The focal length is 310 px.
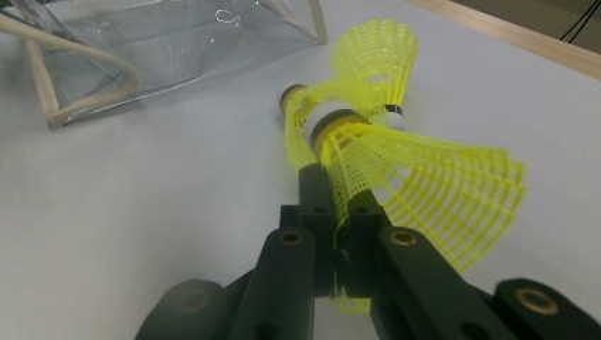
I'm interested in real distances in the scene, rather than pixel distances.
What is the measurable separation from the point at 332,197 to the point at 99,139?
0.200m

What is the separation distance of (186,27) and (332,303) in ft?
1.052

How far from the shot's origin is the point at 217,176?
19.5 cm

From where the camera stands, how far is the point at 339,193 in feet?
0.300

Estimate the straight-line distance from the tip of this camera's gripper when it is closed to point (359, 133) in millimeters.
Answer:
23

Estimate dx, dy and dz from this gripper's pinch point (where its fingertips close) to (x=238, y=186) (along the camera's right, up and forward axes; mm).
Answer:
(-46, -4, 77)

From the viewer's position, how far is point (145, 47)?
305 millimetres

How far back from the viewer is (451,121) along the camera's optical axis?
9.02 inches

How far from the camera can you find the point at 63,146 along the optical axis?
21.3 cm

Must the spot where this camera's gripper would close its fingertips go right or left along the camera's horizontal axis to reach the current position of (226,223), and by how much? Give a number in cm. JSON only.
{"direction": "left", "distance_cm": 5.0}

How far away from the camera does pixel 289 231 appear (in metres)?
0.072

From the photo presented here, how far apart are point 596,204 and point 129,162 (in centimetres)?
28.8

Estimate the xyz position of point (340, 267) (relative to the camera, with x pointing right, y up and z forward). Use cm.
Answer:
(1.1, -2.6, 8.2)

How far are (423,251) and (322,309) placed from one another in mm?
89

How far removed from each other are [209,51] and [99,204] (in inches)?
7.08

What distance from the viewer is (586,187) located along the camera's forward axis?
18.7cm

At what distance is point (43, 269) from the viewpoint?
0.154 m

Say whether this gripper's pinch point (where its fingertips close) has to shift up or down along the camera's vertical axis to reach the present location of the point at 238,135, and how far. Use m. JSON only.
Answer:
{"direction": "up", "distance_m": 0.031}

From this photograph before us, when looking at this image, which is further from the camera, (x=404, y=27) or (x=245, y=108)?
(x=245, y=108)

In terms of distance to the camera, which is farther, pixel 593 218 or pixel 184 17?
pixel 184 17

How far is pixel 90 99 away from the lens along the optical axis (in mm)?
228

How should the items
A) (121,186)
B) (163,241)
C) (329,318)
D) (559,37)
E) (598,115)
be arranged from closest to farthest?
(329,318) → (163,241) → (121,186) → (598,115) → (559,37)

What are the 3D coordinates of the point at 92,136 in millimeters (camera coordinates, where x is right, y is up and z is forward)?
(-149, 23, 219)

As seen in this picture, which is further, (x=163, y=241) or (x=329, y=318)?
(x=163, y=241)

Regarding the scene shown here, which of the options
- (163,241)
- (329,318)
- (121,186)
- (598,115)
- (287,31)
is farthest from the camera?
(287,31)

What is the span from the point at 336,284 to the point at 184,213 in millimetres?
121

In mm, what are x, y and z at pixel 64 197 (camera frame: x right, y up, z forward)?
(-142, -17, 184)
